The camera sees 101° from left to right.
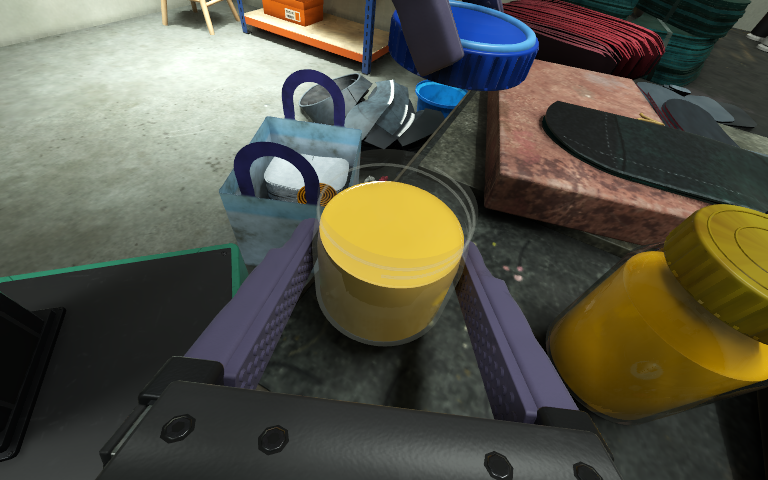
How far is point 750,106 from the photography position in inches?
18.94

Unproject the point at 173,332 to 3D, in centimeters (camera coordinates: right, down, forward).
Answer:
(-34.3, 15.1, 51.9)

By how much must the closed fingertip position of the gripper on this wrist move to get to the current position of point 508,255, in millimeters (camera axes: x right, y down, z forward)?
(88, 9, 61)

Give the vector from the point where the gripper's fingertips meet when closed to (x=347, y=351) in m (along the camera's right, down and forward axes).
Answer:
(-0.021, 0.058, 0.003)

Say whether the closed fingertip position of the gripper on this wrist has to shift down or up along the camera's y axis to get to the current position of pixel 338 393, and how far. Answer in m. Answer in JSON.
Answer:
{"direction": "down", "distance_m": 0.074}

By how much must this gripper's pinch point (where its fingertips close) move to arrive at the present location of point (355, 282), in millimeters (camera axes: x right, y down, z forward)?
(-12, 14, -51)

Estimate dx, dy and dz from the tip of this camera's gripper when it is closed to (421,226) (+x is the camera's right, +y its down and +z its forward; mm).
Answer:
(14, -8, -30)

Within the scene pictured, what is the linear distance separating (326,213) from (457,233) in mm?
57

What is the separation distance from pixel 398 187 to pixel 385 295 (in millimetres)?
59

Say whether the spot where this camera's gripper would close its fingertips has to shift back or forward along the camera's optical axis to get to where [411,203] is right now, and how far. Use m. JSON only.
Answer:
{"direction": "back", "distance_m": 0.021}

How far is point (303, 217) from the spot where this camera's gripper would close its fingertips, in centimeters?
60.1

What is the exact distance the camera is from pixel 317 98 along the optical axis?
5.076 ft

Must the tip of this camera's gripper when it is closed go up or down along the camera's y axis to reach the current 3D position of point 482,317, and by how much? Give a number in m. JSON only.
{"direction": "down", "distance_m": 0.025}

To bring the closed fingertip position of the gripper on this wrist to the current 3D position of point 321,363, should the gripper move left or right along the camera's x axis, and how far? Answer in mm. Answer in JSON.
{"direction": "left", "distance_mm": 34}

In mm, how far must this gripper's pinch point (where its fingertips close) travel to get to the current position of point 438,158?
142

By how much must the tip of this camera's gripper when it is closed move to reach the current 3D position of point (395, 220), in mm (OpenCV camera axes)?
(3, -10, -30)

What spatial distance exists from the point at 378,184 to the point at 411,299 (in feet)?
0.20

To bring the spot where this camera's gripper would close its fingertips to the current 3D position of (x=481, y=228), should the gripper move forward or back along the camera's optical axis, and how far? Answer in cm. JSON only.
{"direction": "forward", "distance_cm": 7.6}

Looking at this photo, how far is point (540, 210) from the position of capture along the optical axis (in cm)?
23.3

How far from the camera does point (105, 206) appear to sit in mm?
981
